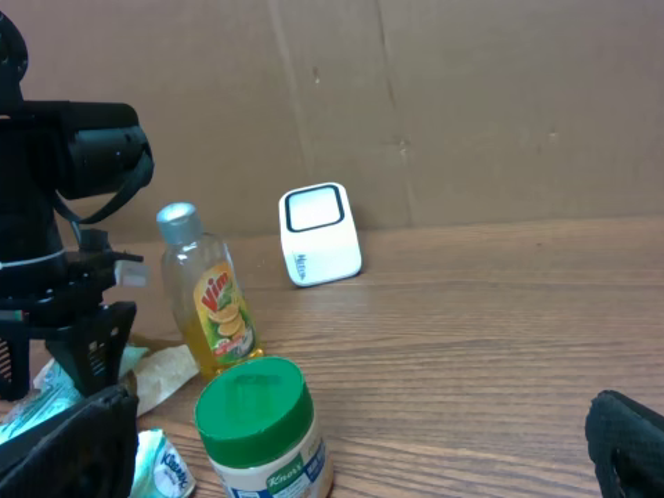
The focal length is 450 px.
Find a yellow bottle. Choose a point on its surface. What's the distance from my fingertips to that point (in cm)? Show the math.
Where the fingertips would meet: pixel (372, 411), depth ~ 9.5 cm
Yellow bottle: pixel (209, 310), depth ~ 37.2 cm
Ahead = object depth - fingertip depth = 37.2 - 9.5 = 27.7 cm
Right of the fingertips ~ -13.6 cm
Down from the fingertips ~ 1.8 cm
Straight-line distance = sqrt(ahead**2 + right**2 + down**2) = sqrt(27.7**2 + (-13.6)**2 + 1.8**2) = 30.9 cm
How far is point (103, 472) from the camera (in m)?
0.083
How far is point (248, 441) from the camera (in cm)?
23.8
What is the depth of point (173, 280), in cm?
36.7
